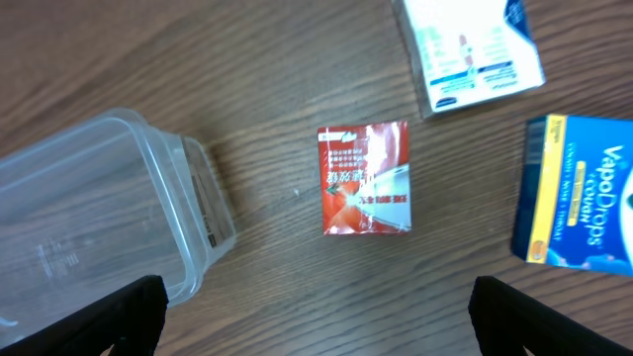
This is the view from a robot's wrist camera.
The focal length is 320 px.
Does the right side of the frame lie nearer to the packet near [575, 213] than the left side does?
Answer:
yes
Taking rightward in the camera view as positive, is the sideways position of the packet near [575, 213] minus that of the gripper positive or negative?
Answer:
positive
